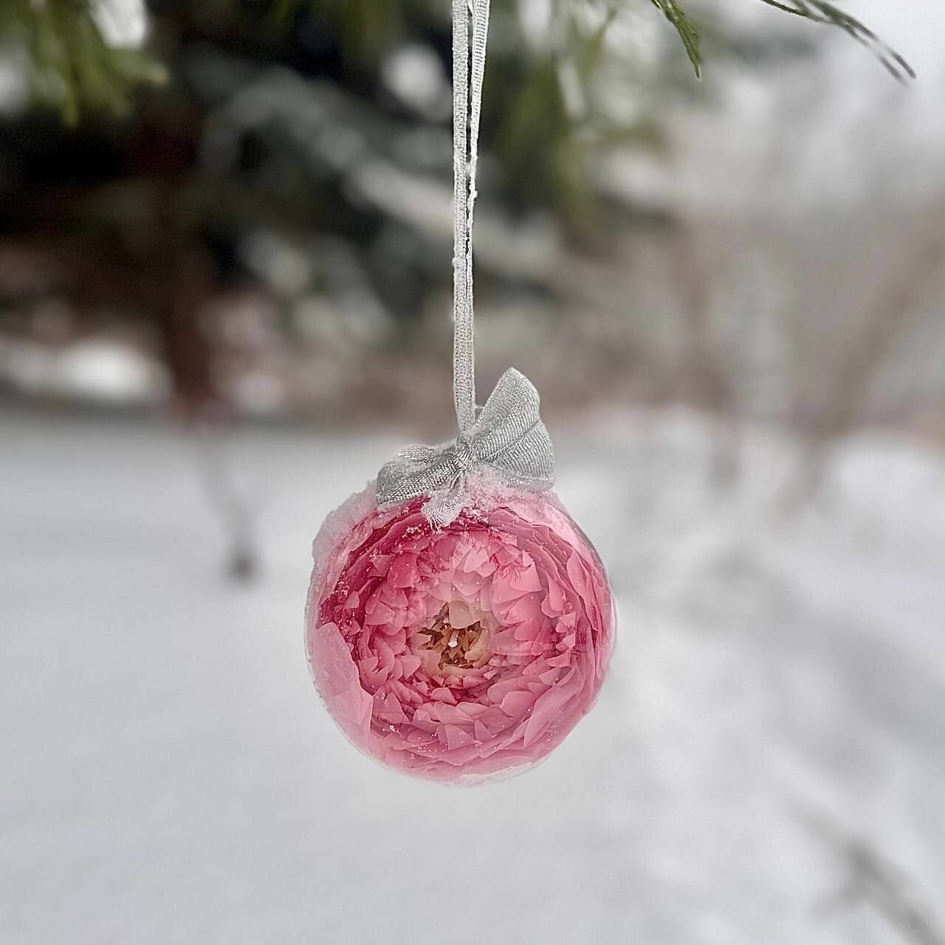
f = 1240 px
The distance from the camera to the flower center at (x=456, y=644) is 30.8 centimeters.
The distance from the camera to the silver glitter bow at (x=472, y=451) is 32.3 centimeters.
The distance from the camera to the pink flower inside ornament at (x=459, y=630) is 30.8 centimeters.
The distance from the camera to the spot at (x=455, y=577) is 30.4 centimeters.
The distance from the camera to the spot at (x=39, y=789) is 42.7 centimeters.
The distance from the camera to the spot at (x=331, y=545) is 32.7 centimeters.
